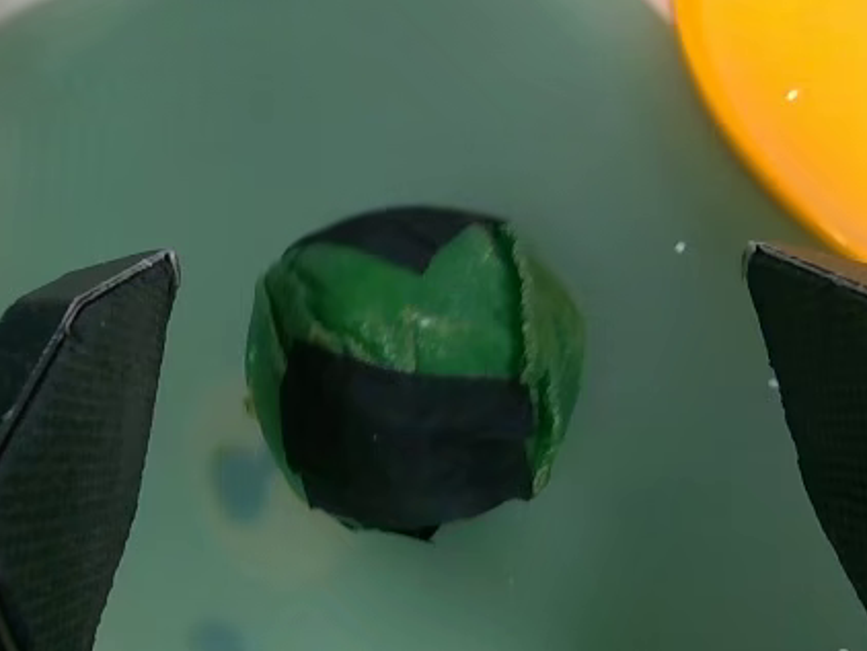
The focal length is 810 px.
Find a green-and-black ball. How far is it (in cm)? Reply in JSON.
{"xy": [413, 366], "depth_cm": 12.8}
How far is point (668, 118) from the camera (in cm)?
21.6
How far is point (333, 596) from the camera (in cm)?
15.6
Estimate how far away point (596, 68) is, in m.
0.225
